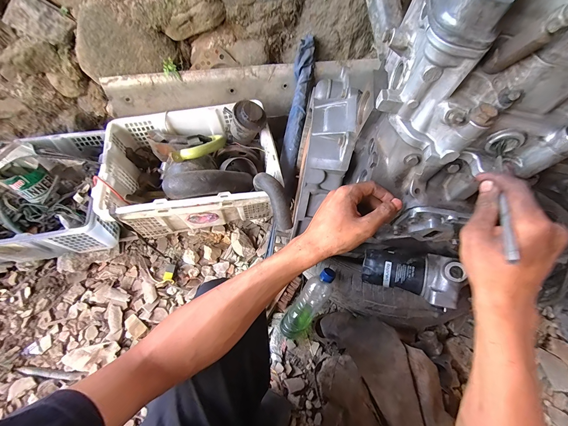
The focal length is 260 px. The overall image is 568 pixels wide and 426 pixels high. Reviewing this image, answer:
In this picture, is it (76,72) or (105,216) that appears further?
(76,72)

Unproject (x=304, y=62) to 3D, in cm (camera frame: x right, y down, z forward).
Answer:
(6.2, -46.5, 79.2)

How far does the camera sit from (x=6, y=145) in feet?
2.447

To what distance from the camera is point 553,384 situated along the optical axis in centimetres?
61.4

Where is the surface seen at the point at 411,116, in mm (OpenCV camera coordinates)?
(160, -121, 322)

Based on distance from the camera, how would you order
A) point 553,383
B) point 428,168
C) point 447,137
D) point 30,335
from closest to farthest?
point 447,137, point 428,168, point 553,383, point 30,335

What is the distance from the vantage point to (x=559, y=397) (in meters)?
0.605

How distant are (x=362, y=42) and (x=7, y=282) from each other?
52.84 inches

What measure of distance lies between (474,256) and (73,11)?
1055 millimetres

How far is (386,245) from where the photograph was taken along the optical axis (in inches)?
23.16

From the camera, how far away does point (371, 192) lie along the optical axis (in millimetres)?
331

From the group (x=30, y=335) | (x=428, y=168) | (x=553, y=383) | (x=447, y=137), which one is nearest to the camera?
(x=447, y=137)

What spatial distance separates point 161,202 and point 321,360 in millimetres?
571

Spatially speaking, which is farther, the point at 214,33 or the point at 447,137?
the point at 214,33

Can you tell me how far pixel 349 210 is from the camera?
309 millimetres

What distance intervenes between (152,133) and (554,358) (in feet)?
4.239

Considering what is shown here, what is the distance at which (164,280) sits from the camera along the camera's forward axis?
0.774 metres

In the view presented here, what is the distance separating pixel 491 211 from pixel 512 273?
6.3cm

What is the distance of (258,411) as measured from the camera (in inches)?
15.45

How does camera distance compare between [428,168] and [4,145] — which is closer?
[428,168]

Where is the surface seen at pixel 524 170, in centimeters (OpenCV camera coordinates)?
(29.7, -5.3, 31.6)

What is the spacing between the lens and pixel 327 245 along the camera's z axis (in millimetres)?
306

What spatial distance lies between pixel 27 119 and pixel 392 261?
113.4cm
